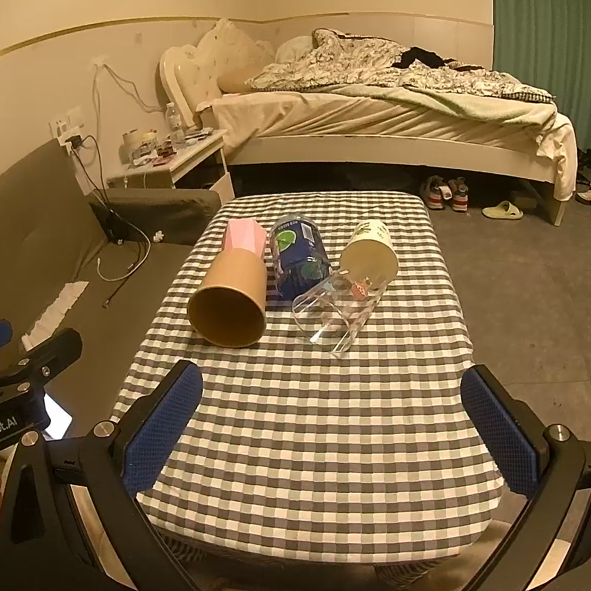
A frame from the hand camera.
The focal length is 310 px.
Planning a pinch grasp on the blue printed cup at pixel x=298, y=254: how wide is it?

roughly 0.06 metres

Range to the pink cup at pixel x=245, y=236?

roughly 0.40 metres

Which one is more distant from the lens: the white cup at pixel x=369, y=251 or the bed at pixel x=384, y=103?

the bed

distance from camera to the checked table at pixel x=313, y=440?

roughly 0.25 metres

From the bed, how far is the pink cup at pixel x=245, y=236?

roughly 1.15 metres

